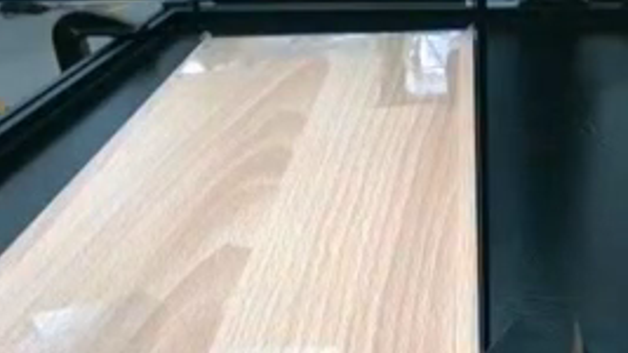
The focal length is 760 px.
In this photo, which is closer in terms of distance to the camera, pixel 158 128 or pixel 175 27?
pixel 158 128

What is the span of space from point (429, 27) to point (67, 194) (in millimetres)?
410

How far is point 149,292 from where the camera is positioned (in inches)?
12.54

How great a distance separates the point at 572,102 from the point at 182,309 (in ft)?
1.139

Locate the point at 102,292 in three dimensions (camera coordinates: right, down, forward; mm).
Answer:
(-80, 46, 323)

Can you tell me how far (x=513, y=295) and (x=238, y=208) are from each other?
0.439 ft

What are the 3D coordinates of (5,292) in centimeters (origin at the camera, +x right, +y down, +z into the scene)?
(-11.8, 4.7, 33.2)

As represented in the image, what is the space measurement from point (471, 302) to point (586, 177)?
19.2 centimetres

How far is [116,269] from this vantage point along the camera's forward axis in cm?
33.7

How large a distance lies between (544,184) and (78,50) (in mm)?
478

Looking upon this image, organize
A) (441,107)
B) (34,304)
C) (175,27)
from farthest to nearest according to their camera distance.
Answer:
(175,27)
(441,107)
(34,304)

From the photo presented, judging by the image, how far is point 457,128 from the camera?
0.416 m

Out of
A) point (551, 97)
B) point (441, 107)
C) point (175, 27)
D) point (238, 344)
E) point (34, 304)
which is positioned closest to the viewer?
point (238, 344)

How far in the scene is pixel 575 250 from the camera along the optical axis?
373mm

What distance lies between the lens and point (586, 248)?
1.219 ft

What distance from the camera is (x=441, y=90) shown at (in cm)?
46.8

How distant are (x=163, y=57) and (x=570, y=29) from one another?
0.365 m

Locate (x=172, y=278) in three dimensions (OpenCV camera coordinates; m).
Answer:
(-0.054, 0.042, 0.324)

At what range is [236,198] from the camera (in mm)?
376

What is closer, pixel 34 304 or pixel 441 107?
pixel 34 304

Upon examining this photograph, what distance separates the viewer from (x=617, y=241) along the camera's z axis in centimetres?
37.4

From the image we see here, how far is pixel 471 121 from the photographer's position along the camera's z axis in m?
0.428

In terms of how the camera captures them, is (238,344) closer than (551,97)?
Yes
